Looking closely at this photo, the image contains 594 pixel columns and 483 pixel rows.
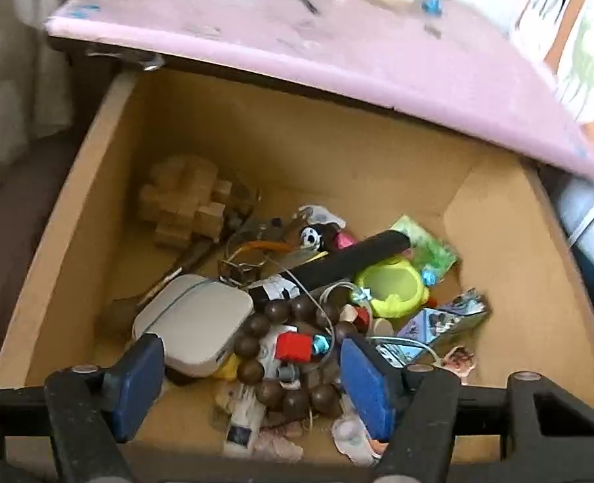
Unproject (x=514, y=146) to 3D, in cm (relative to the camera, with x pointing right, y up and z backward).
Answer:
(17.7, 7.5, -36.5)

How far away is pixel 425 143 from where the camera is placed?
48.3 cm

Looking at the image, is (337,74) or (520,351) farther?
(520,351)

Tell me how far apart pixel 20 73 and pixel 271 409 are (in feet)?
1.113

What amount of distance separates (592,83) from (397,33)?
0.207m

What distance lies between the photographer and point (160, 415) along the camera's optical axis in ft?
1.110

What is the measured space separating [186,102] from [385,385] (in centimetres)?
37.3

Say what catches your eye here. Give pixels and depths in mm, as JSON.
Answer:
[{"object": "pink tabletop", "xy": [323, 52], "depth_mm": 340}, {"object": "white case", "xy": [195, 321], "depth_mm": 357}, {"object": "wooden drawer", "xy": [61, 249], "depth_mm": 229}, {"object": "small red block", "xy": [292, 348], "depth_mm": 346}]

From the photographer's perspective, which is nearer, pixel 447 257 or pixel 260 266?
pixel 260 266

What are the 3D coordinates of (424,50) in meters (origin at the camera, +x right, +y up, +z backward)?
(0.119, 0.172, -0.414)

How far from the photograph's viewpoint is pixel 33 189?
400mm

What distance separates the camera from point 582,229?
443 mm

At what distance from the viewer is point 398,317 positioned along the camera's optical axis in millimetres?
409

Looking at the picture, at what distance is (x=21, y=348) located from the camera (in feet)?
0.627

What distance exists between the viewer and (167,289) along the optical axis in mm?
380

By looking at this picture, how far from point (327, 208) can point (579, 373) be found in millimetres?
301

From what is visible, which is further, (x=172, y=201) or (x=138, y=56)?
(x=172, y=201)

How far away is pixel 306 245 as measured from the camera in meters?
0.456
